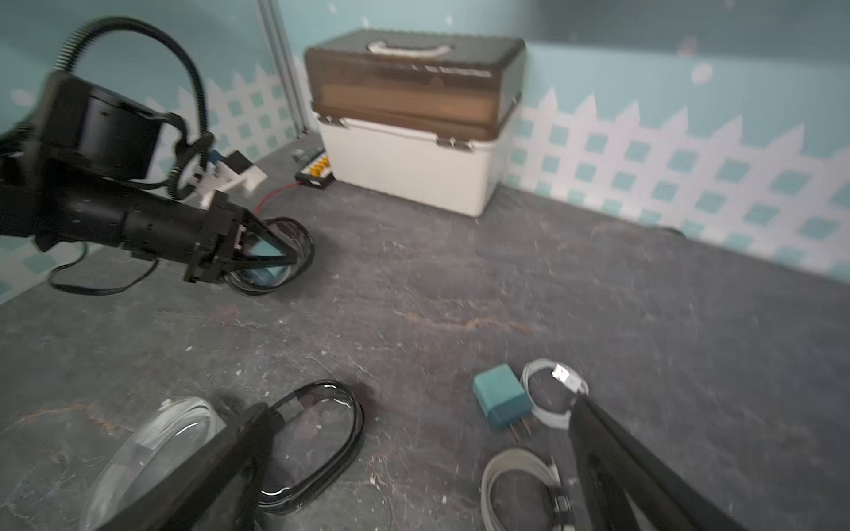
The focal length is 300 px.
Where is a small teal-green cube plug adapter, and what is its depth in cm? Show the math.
Location: (503, 399)
Edges: (481, 407), (522, 386)
Apparent size = sqrt((522 - 481)**2 + (407 - 386)**2) = 46 px
True size ~ 4.5 cm
Depth = focal length * true size / apparent size = 300 * 4.5 / 46 = 29.3 cm
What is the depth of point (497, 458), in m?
0.27
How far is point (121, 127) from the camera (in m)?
0.24
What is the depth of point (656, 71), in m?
0.41
